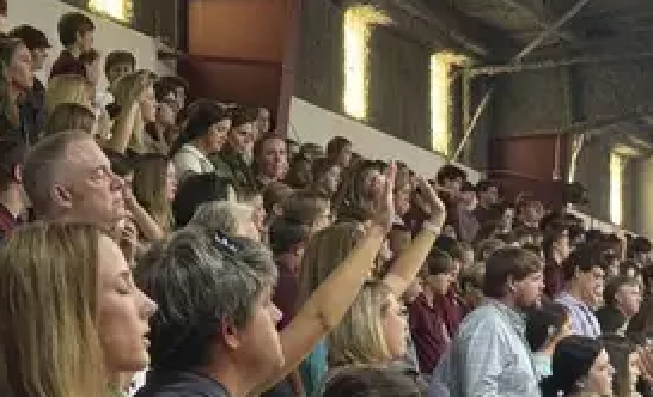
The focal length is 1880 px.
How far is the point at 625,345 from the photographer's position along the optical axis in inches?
274

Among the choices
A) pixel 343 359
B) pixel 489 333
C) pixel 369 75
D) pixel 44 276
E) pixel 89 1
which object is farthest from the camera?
pixel 369 75

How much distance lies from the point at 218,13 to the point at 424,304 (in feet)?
21.8

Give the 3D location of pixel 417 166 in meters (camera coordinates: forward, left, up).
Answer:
(19.05, -0.92, 0.33)

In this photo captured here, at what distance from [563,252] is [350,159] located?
238 centimetres

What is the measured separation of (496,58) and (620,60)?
54.4 inches

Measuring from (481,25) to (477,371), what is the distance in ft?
44.3

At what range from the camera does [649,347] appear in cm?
576

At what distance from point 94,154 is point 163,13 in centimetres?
1053

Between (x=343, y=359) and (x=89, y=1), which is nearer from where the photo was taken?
(x=343, y=359)

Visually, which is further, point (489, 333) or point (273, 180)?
point (273, 180)

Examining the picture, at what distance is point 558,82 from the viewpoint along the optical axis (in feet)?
68.6

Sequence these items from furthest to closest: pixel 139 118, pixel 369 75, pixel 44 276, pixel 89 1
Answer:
pixel 369 75 > pixel 89 1 > pixel 139 118 > pixel 44 276

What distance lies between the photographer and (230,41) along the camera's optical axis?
15021 mm

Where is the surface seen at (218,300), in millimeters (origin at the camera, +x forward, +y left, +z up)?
(3344, 190, -180)

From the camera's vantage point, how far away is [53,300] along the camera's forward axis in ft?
9.40

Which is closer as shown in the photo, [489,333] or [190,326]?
[190,326]

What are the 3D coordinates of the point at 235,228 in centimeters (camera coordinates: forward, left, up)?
(477, 23, -8)

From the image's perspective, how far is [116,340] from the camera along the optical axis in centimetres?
294

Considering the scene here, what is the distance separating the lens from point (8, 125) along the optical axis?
8.14 meters

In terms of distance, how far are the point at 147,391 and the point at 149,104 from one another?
6189 millimetres

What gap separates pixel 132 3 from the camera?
14.7 m

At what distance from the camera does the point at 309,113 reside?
16.5 metres
